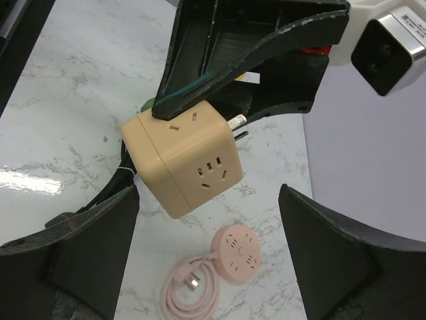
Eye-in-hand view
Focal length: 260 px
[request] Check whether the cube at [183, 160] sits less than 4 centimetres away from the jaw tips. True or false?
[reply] true
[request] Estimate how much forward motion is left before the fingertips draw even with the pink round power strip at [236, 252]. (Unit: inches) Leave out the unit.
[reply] 4.0
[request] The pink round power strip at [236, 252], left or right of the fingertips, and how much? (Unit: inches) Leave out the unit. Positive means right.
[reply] 1.9
